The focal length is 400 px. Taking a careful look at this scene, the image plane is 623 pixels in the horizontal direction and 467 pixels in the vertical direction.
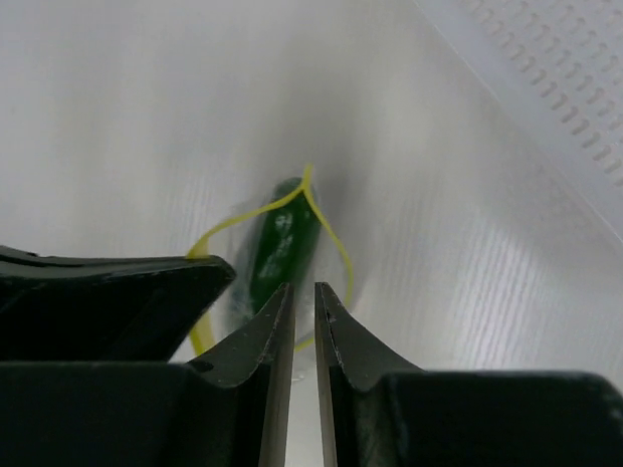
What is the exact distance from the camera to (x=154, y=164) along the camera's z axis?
0.297 m

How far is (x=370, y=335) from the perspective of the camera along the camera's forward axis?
0.095 m

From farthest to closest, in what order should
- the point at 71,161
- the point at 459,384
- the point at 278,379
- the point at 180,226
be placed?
the point at 71,161, the point at 180,226, the point at 278,379, the point at 459,384

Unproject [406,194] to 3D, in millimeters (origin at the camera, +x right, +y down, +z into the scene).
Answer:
(61, -25, 253)

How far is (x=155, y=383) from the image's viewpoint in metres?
0.033

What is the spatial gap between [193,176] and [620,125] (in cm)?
27.2

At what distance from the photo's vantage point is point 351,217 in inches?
10.35

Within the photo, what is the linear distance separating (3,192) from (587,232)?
1.447ft

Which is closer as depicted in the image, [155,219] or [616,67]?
[616,67]

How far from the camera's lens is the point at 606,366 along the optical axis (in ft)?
0.756

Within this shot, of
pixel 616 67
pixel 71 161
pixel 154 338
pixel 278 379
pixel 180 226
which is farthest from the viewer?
pixel 71 161

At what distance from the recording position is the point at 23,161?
0.328 meters

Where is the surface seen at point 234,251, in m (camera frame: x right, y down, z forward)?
(-0.055, 0.013, 0.285)

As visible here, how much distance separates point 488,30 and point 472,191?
97 millimetres

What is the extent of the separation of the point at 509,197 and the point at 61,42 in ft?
1.161

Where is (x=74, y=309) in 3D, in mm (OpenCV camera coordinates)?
(-90, 29, 149)

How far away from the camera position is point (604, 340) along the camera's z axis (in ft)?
0.755

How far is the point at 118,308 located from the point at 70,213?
0.665 ft

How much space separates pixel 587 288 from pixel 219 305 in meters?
0.237

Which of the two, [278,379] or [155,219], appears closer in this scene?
[278,379]

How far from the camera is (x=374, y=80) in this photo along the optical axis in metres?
0.255

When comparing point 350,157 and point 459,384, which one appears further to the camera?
point 350,157

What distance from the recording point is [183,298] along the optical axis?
0.177m
